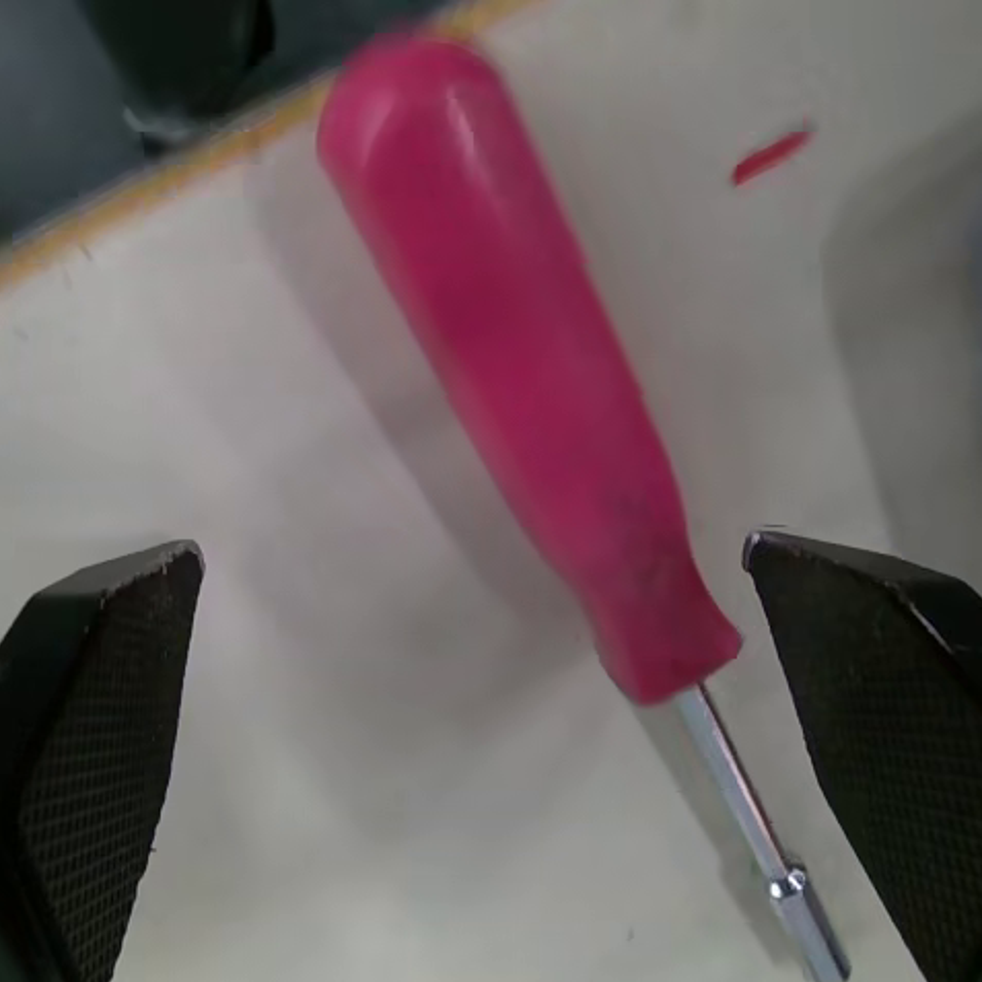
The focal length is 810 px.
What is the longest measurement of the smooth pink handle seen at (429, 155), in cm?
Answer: Roughly 9 cm.
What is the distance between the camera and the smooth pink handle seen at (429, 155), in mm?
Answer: Its depth is about 79 mm.
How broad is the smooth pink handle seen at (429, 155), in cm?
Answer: The smooth pink handle seen at (429, 155): about 2 cm.
